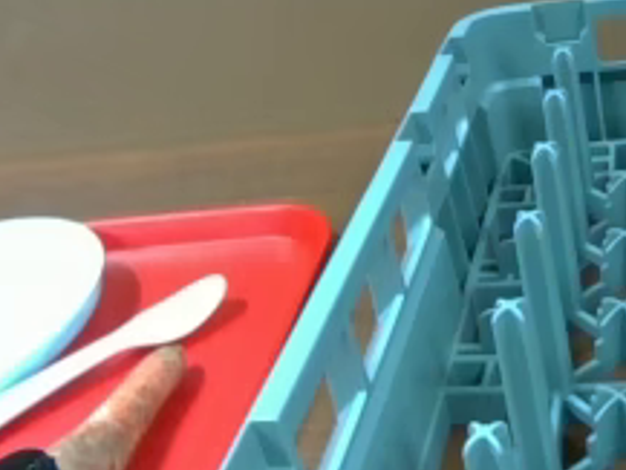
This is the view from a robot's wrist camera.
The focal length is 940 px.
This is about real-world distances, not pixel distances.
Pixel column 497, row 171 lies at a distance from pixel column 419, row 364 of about 18cm.
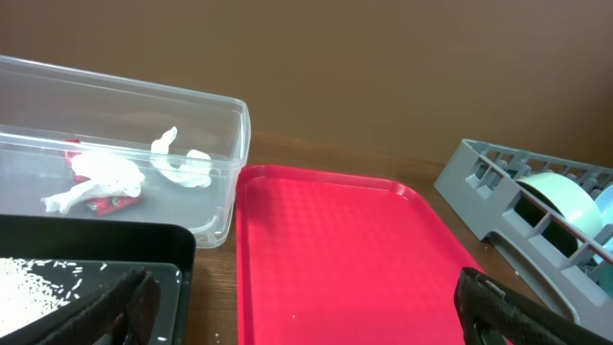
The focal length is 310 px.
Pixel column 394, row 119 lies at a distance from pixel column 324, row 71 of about 18cm.
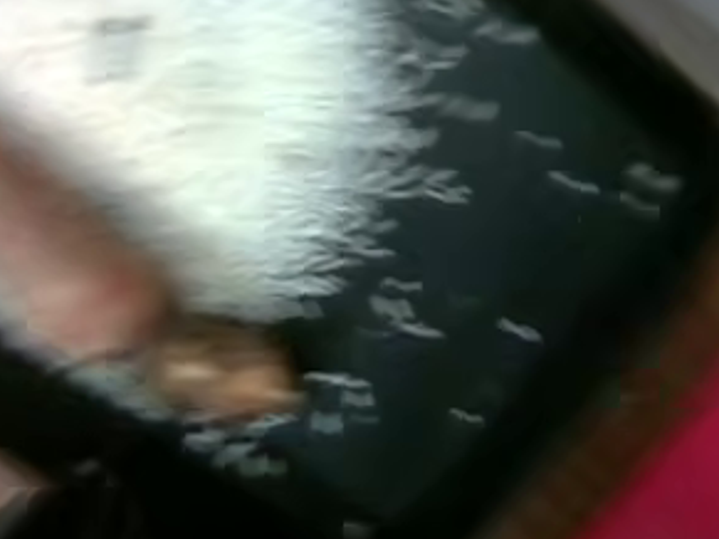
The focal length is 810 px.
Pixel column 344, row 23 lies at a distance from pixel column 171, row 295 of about 10cm.
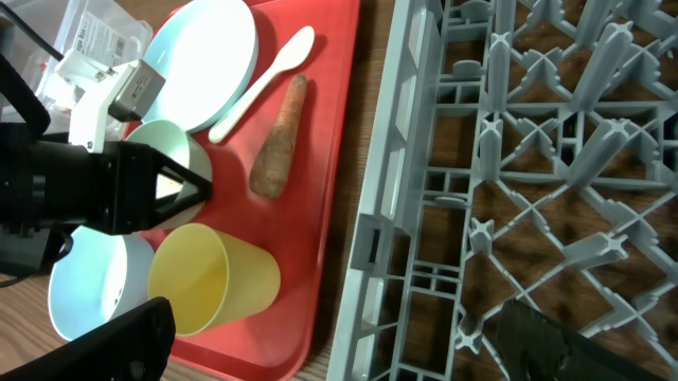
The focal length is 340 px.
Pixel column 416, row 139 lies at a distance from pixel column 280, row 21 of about 24cm.
